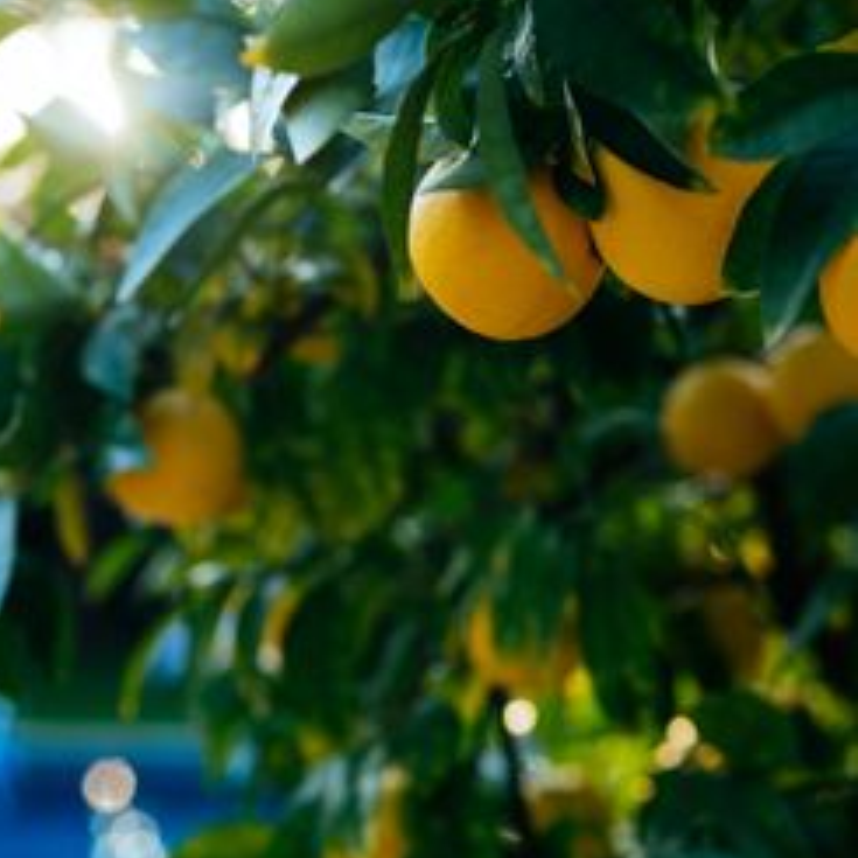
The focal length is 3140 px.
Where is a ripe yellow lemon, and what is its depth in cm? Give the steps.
Position in the image: (499, 260)
Edges: (411, 232), (593, 292)
Apparent size = √((593 − 411)² + (292 − 232)²) = 192 px
True size ≈ 6.7 cm
Depth = focal length × true size / apparent size = 3140 × 6.7 / 192 = 109.6 cm
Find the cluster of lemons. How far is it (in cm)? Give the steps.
Position in the image: (614, 243)
Edges: (414, 271), (740, 211)
Apparent size = √((740 − 414)² + (271 − 211)²) = 331 px
True size ≈ 11.5 cm
Depth = focal length × true size / apparent size = 3140 × 11.5 / 331 = 109.1 cm
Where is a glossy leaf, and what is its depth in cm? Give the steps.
Position in the image: (509, 155)
Edges: (485, 47), (551, 274)
Apparent size = √((551 − 485)² + (274 − 47)²) = 236 px
True size ≈ 7.6 cm
Depth = focal length × true size / apparent size = 3140 × 7.6 / 236 = 101.1 cm
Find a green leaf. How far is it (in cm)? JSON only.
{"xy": [614, 29], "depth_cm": 99.2}
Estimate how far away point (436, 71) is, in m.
1.058
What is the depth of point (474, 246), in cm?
108.8
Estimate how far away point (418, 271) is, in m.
1.116
